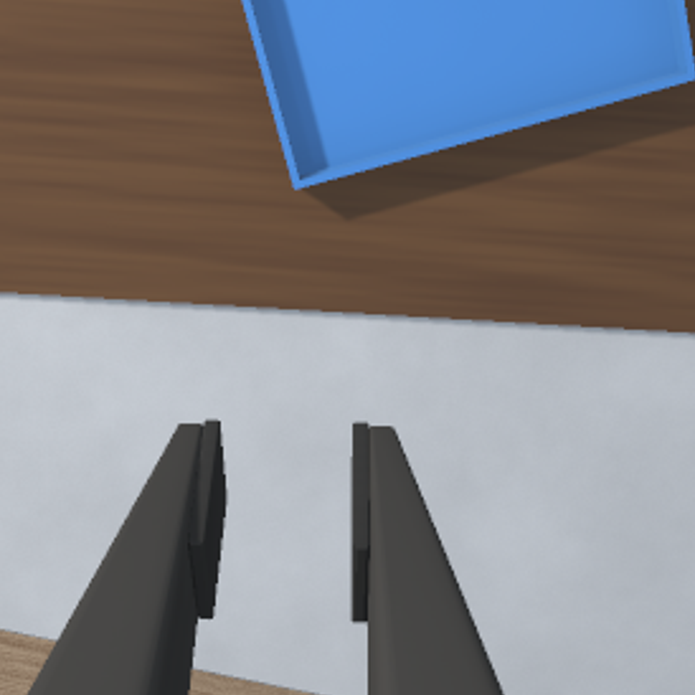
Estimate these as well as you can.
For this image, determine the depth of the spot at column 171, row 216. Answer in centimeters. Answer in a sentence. In camera coordinates, the spot at column 171, row 216 has a depth of 36.8 cm.
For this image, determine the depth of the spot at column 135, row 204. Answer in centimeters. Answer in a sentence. In camera coordinates, the spot at column 135, row 204 has a depth of 36.5 cm.
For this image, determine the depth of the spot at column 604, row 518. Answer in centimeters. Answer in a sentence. In camera coordinates, the spot at column 604, row 518 has a depth of 42.2 cm.
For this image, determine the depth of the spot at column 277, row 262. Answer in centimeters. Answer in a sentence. In camera coordinates, the spot at column 277, row 262 has a depth of 37.6 cm.
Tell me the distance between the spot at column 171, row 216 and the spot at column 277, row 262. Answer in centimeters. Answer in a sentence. The spot at column 277, row 262 lies at a distance from the spot at column 171, row 216 of about 4.0 cm.
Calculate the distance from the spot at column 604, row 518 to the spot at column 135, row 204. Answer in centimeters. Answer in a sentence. The spot at column 604, row 518 and the spot at column 135, row 204 sit about 21.2 cm from each other.
